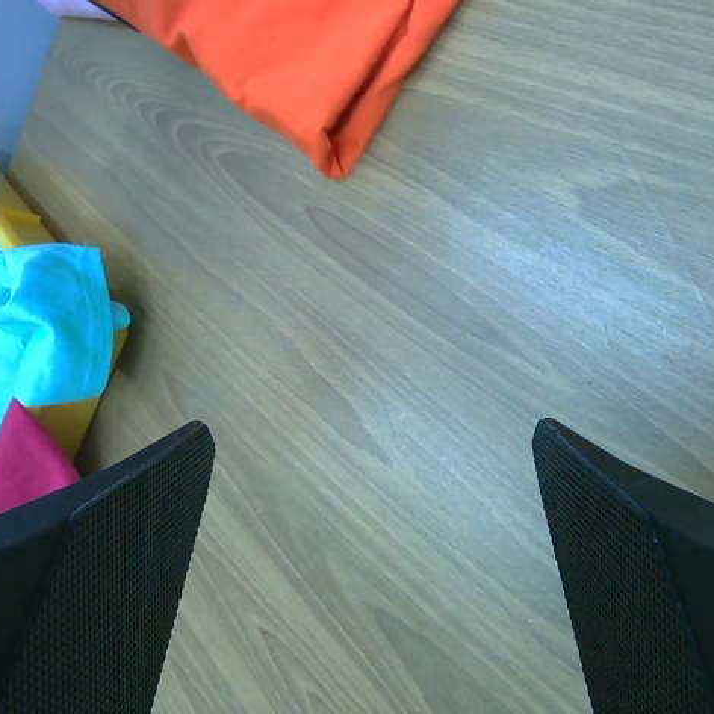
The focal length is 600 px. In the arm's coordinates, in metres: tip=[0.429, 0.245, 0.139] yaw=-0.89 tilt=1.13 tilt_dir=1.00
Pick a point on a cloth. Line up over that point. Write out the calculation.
Cloth: at (316, 62)
Where the gripper would land: (542, 438)
Error right in the image ≈ -0.096 m
Error up in the image ≈ 0.193 m
Image right, in the arm's axes = (cos(yaw), sin(yaw)) = (cos(-0.89), sin(-0.89)) = (0.629, -0.777)
Image up, in the arm's axes = (-sin(yaw), cos(yaw)) = (0.777, 0.629)
Move = error right × image right + error up × image up = -0.096 × (0.629, -0.777) + 0.193 × (0.777, 0.629) = (0.090, 0.196) m
Goal = tip + move = (0.429, 0.245) + (0.090, 0.196) = (0.519, 0.441) m
Distance to move = √(0.090² + 0.196²) = 0.216 m
Lined up to begin with (within 0.02 m)? 0.216 ≥ 0.02, so no
